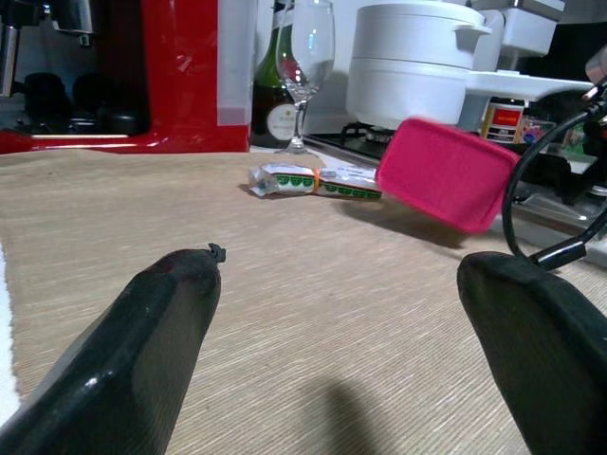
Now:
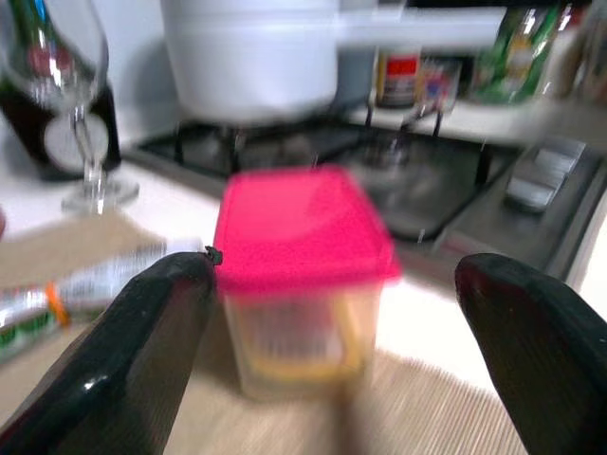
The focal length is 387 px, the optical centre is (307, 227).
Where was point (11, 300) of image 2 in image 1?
[302, 169]
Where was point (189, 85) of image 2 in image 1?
[361, 100]
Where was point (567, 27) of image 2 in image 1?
out of view
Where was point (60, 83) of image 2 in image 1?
[298, 82]
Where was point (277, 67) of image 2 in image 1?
[425, 97]
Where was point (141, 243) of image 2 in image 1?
hidden
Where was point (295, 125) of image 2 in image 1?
hidden
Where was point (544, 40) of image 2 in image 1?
out of view
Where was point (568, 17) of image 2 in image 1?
out of view
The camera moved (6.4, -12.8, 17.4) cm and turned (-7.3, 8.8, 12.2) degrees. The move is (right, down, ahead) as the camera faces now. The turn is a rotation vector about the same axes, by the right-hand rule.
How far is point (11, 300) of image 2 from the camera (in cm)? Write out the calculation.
Same point in image 1: (302, 169)
Lens distortion: small
Corrected for the turn = (302, 169) rotated by (7.3, -8.8, -12.2) degrees = (223, 125)
Parallax in x = 223 - 11 = 212 px
Pixels from centre = 223 - 307 = -84 px
Depth = (focal length * move right - pixels from centre * move ahead) / parallax = (387 * 6.4 - (-84) * 17.4) / 212 = (2476.8 - (-1461.6)) / 212 = 3938.4 / 212 = 18.6 cm
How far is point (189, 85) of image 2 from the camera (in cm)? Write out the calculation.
Same point in image 1: (361, 100)
Lens distortion: small
Corrected for the turn = (361, 100) rotated by (7.3, -8.8, -12.2) degrees = (268, 41)
Parallax in x = 268 - 189 = 79 px
Pixels from centre = 268 - 307 = -39 px
Depth = (focal length * move right - pixels from centre * move ahead) / parallax = (387 * 6.4 - (-39) * 17.4) / 79 = (2476.8 - (-678.6)) / 79 = 3155.4 / 79 = 39.9 cm
